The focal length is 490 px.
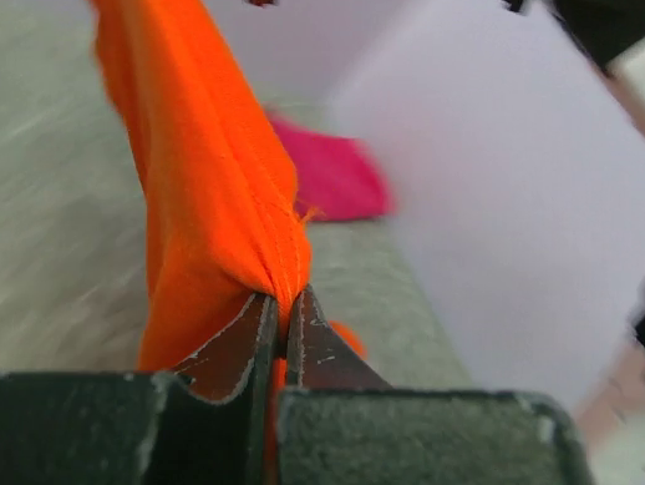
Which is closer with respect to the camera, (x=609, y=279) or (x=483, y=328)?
(x=609, y=279)

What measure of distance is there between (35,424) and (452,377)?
794 millimetres

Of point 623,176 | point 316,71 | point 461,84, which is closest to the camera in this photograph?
point 623,176

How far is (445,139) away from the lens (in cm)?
86.1

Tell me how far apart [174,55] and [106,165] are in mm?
410

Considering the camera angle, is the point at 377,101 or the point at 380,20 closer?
the point at 380,20

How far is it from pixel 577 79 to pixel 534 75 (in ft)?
0.208

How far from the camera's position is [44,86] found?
509mm

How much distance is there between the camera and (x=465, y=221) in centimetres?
83.7

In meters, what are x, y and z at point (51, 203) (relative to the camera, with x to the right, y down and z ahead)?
(-0.249, -0.036, 0.439)

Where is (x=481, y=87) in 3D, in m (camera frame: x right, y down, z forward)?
(0.268, -0.261, 0.823)

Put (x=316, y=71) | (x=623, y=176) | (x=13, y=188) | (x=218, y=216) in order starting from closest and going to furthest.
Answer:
(x=218, y=216)
(x=13, y=188)
(x=623, y=176)
(x=316, y=71)

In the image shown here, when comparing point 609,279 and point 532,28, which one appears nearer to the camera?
point 609,279

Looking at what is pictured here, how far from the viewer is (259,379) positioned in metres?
0.078

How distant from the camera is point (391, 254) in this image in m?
0.852

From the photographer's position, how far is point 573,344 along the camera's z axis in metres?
0.732

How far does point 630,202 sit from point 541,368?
10.91 inches

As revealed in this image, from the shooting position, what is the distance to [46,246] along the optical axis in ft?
1.357

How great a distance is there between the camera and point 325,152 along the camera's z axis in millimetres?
830

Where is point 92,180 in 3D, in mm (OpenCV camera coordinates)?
(-234, -64, 488)

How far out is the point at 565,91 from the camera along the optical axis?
0.742 meters

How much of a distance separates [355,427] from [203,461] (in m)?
0.024
